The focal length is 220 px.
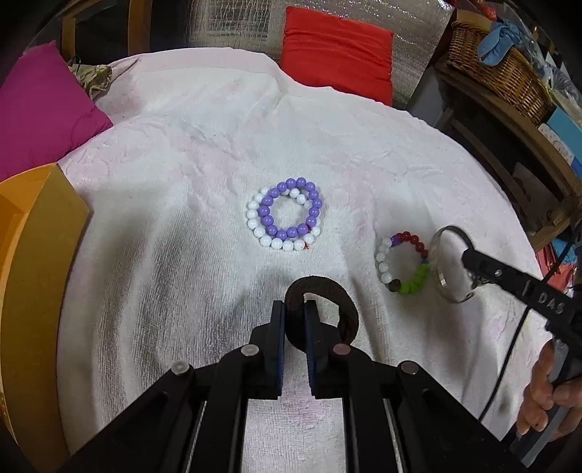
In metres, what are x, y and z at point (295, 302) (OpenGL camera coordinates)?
(0.003, -0.029, -0.120)

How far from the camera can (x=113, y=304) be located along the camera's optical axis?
114 millimetres

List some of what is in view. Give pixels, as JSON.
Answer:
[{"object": "orange box", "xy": [33, 255]}, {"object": "pink cushion", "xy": [40, 109]}, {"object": "red cushion", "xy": [338, 58]}, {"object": "dark brown bangle", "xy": [346, 309]}, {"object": "wicker basket", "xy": [501, 68]}, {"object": "multicoloured bracelet", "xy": [400, 262]}]

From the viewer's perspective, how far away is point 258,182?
0.20 meters

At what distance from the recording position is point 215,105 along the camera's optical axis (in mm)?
297

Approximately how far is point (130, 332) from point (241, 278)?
87 millimetres

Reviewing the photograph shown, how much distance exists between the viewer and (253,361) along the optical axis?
0.245 feet

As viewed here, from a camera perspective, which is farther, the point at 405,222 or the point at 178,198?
the point at 405,222

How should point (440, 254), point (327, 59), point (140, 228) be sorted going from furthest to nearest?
point (327, 59)
point (440, 254)
point (140, 228)

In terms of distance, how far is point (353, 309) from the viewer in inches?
4.78

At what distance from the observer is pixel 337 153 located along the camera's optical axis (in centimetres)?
25.0

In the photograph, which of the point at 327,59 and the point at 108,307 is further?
the point at 327,59

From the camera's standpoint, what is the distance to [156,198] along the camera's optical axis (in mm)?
167

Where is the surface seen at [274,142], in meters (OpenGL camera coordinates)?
(-0.019, 0.127, -0.243)

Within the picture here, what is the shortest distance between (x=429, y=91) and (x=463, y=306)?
108.8cm

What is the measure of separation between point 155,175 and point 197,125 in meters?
0.11

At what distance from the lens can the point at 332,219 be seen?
7.56 inches

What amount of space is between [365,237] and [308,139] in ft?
0.51
